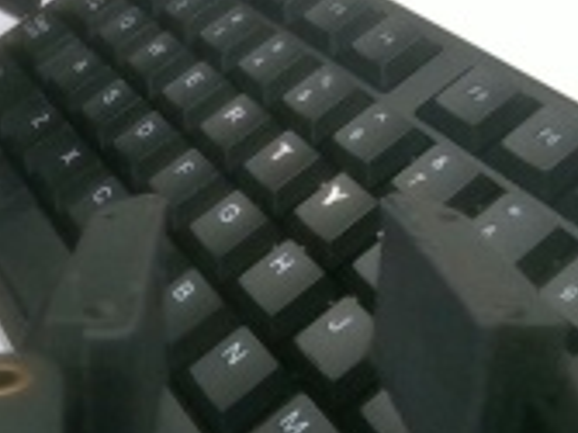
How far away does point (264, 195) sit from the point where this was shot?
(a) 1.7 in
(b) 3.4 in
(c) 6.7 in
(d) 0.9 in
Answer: (c)
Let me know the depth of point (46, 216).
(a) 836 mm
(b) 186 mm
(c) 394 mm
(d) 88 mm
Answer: (b)
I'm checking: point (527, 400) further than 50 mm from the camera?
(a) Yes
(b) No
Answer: (a)
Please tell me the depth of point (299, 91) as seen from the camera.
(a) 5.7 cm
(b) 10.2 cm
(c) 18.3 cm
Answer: (c)
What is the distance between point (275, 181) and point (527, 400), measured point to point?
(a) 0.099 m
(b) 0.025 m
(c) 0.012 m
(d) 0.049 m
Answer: (a)
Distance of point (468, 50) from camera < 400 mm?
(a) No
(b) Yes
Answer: (b)
